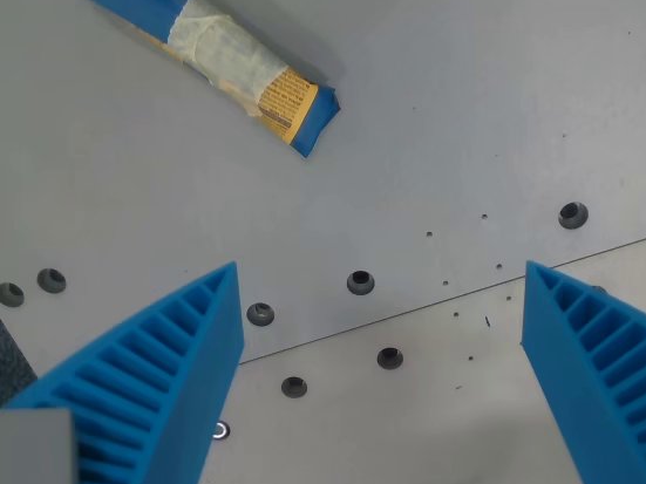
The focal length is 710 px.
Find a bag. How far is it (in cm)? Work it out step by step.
Pixel: (223, 56)
Opposite edges: (194, 70), (231, 18)
Size in the image = √((231 − 194)² + (70 − 18)²) = 64 px
Real size ≈ 3.3 cm
Distance from the camera = focal length × real size ÷ size in the image = 710 × 3.3 ÷ 64 = 36.6 cm
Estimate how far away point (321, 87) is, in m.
0.390
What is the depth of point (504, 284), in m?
0.463
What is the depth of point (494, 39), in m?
0.398
